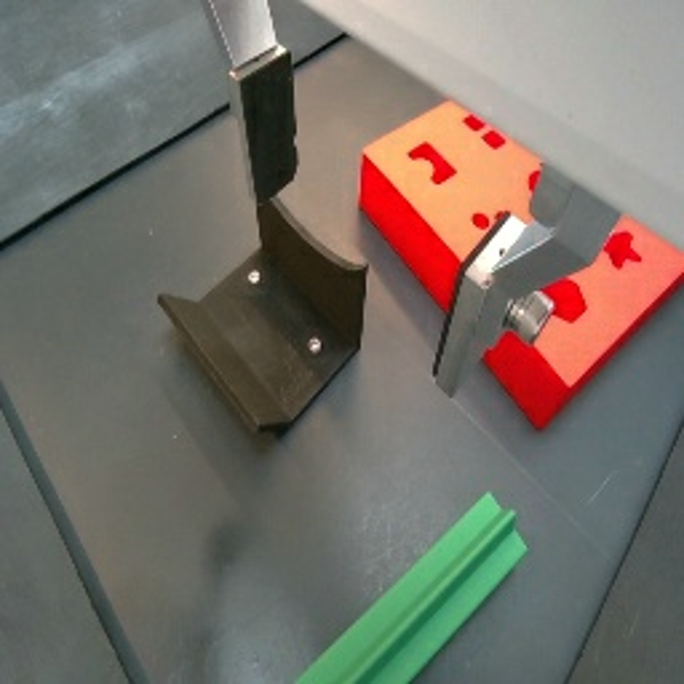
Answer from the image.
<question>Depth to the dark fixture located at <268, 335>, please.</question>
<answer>13.3 in.</answer>
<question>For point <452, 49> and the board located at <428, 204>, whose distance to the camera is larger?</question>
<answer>The board located at <428, 204>.</answer>
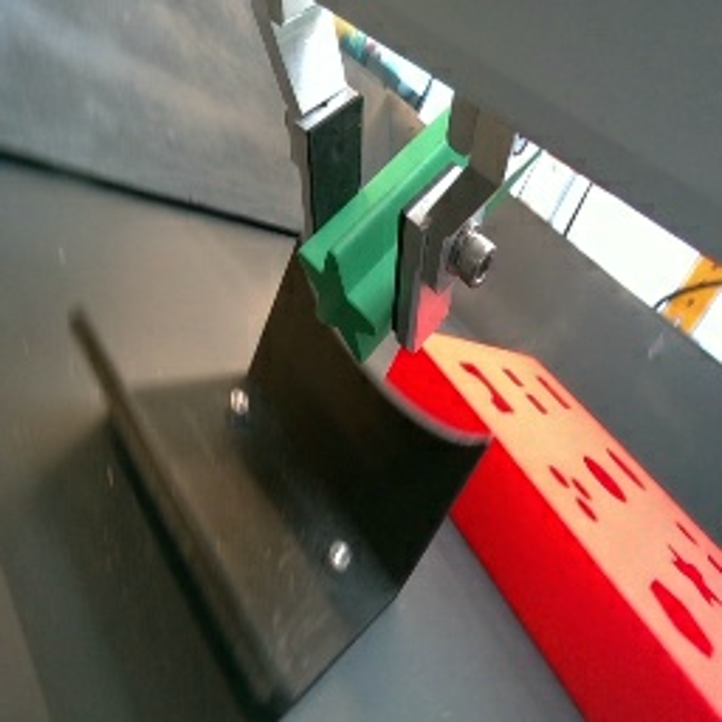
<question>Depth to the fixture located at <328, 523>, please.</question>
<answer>7.9 in.</answer>
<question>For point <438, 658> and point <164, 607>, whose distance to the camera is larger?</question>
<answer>Point <438, 658>.</answer>
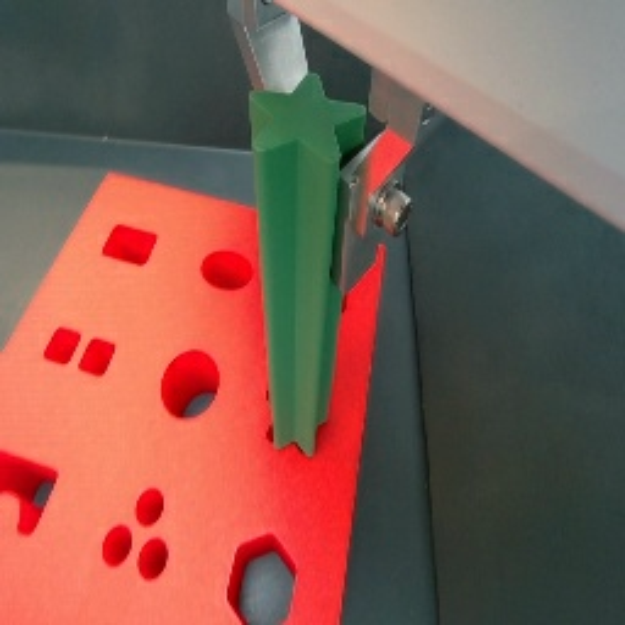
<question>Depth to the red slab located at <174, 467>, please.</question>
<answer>8.5 in.</answer>
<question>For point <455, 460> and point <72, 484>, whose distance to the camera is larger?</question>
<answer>Point <455, 460>.</answer>
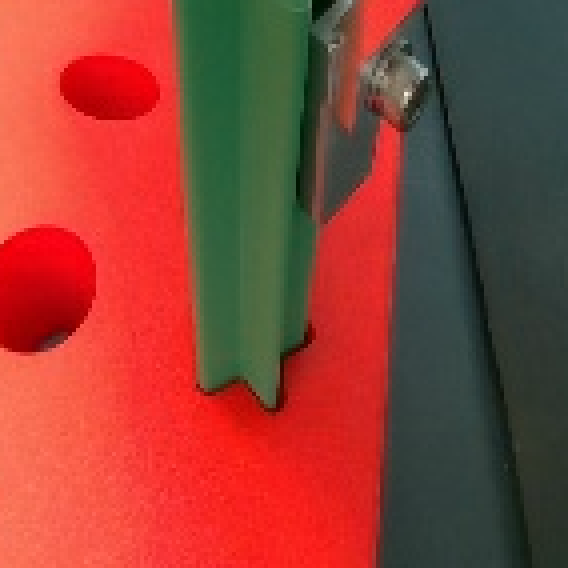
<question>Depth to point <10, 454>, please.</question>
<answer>6.5 in.</answer>
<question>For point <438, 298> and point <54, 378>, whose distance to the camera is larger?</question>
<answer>Point <438, 298>.</answer>
